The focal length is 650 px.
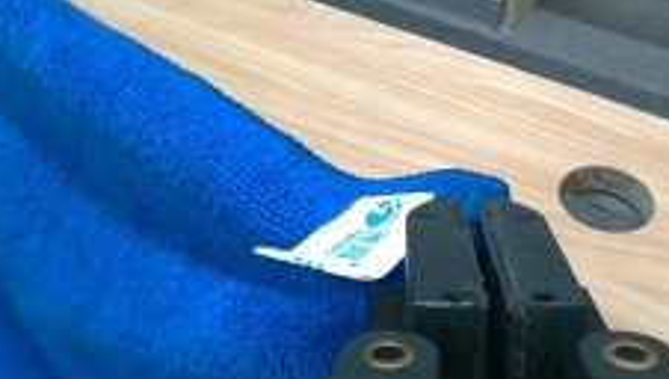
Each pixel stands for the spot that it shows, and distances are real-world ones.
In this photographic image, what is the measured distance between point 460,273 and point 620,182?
0.29 metres

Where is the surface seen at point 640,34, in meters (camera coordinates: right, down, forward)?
(0.745, -0.379, 1.494)

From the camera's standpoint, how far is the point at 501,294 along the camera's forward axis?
0.08 meters

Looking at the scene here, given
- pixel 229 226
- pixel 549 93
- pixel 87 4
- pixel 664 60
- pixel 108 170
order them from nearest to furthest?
1. pixel 229 226
2. pixel 108 170
3. pixel 549 93
4. pixel 87 4
5. pixel 664 60

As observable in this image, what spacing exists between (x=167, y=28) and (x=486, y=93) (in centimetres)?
23.0

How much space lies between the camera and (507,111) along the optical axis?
14.96 inches

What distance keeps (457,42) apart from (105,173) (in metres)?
1.43

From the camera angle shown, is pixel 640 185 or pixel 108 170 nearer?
pixel 108 170

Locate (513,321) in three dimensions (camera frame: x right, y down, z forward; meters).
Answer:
(0.021, 0.015, 0.073)

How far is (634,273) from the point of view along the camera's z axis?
28.5 centimetres

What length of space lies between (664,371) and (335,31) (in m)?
0.42

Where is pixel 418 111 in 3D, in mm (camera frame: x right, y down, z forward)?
(52, -47, 385)

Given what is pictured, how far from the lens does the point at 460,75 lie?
0.41 m

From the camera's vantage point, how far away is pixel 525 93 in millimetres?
392

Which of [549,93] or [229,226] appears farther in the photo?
[549,93]

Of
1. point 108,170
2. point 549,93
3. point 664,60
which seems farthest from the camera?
point 664,60

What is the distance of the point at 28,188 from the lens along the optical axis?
185 mm

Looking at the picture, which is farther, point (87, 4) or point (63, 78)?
point (87, 4)

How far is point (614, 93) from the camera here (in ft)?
4.37

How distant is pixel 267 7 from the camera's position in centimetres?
48.6

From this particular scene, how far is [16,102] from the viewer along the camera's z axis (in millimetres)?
184

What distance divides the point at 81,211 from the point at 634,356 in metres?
0.15

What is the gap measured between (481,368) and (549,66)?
145.4 cm
